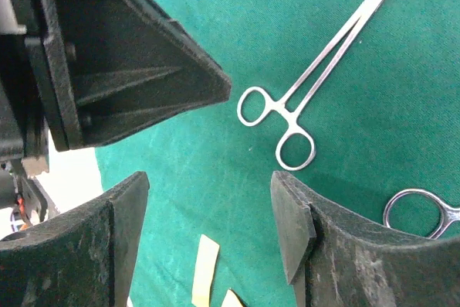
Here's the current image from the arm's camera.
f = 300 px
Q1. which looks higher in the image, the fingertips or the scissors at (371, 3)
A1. In the image, the scissors at (371, 3) appears higher than the fingertips.

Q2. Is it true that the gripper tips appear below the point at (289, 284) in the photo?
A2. No.

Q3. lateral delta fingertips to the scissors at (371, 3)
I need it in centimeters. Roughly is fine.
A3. Roughly 8 cm to the right.

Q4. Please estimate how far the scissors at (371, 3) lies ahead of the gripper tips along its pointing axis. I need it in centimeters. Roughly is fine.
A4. Still 6 cm.

